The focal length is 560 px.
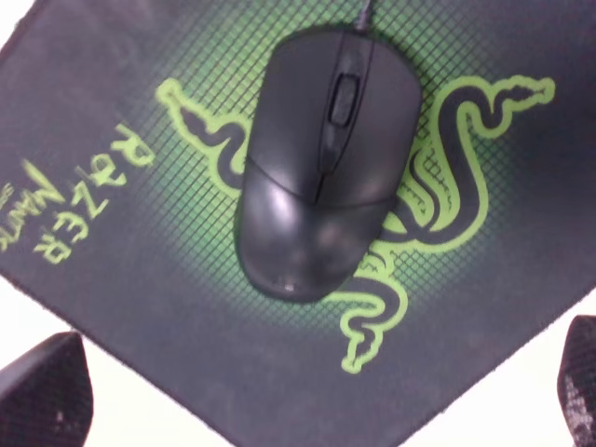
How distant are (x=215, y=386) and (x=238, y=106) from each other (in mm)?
135

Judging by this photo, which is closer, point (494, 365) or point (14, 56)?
point (14, 56)

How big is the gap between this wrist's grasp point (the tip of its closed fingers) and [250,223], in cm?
9.3

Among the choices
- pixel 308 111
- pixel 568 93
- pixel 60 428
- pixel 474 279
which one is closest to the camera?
pixel 60 428

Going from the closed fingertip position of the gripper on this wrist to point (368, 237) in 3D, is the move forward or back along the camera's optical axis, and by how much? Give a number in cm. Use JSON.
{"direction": "forward", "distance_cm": 8.7}

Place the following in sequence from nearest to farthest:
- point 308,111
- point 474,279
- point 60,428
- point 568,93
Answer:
1. point 60,428
2. point 308,111
3. point 568,93
4. point 474,279

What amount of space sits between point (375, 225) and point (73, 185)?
0.127 metres

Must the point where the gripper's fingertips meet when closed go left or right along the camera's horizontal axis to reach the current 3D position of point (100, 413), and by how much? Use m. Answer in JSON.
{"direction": "left", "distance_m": 0.038}

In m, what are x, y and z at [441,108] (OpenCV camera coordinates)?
(0.054, -0.046, 0.222)

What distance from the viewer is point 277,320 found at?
258mm

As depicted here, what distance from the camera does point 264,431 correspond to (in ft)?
0.923

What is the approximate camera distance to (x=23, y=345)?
26.9 centimetres

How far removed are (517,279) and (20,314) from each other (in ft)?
0.736

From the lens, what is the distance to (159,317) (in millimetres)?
259

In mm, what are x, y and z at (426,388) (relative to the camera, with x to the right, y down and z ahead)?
(58, 77, 269)

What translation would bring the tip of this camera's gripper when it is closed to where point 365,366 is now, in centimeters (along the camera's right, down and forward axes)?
(2.6, 3.6, 14.2)

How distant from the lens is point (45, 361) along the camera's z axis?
95mm

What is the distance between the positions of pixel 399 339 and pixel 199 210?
107 mm

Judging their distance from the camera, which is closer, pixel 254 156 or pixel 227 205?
pixel 254 156

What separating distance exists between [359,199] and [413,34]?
0.066m

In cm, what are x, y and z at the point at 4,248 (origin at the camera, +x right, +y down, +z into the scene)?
(-13.1, 1.0, 24.9)

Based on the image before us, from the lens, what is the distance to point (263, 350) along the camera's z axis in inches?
10.39

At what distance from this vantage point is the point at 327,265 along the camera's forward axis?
21.1 cm

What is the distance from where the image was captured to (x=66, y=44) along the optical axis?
217mm

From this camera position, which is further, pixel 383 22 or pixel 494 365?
pixel 494 365

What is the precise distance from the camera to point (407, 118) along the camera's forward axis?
202mm

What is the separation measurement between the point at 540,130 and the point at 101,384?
0.628ft
